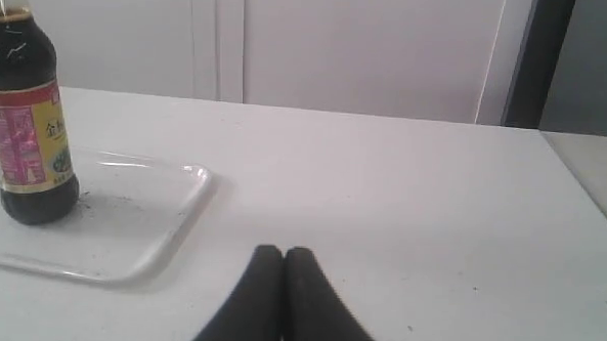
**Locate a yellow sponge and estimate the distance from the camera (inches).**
There isn't a yellow sponge in this view.

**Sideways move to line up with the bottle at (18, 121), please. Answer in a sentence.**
That's 8.3 inches to the left.

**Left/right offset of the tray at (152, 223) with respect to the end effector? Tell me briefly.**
Close to 4.6 inches to the left.

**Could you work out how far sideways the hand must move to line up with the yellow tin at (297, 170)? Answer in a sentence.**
I can't find the yellow tin in this picture.

